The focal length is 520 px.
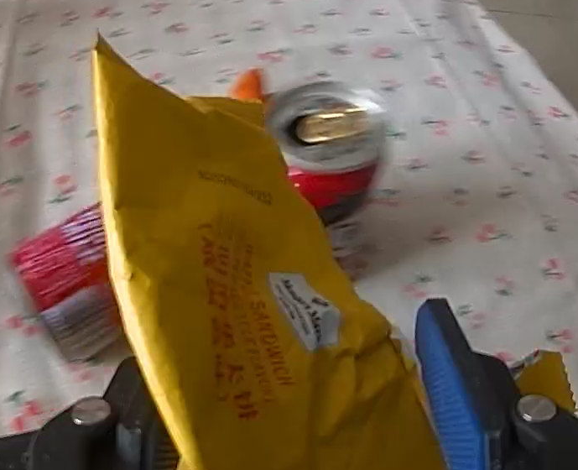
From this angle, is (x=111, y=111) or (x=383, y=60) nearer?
(x=111, y=111)

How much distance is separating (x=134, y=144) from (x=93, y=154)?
0.188 meters

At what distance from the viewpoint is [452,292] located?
24.1cm

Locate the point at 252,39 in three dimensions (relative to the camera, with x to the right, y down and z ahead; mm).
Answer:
(-25, -129, 326)

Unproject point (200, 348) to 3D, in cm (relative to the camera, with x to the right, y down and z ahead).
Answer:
(-1.5, 1.9, 8.3)

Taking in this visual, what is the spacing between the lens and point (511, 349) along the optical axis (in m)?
0.227

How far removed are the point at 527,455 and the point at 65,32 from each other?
34.6cm

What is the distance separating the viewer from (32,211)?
231 mm

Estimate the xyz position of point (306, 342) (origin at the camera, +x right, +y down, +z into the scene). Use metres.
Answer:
(0.003, 0.021, 0.101)

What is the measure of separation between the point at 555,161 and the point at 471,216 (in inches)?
3.62

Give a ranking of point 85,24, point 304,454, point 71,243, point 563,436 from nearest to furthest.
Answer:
point 563,436
point 304,454
point 71,243
point 85,24

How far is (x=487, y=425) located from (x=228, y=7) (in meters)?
0.340

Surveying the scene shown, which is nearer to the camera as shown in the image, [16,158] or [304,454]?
[304,454]

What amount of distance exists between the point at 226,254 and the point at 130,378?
29 millimetres

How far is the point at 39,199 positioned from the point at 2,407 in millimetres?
106

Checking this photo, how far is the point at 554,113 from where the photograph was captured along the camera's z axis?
13.45 inches

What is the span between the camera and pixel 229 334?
8.8 cm

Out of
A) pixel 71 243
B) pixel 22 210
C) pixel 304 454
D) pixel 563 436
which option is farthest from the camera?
pixel 22 210

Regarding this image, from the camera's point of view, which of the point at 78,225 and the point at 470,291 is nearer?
the point at 78,225

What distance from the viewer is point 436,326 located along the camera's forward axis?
106 millimetres

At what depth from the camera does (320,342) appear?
10.4 centimetres

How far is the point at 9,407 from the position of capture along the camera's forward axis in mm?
179

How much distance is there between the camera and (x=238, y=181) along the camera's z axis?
10.6 cm
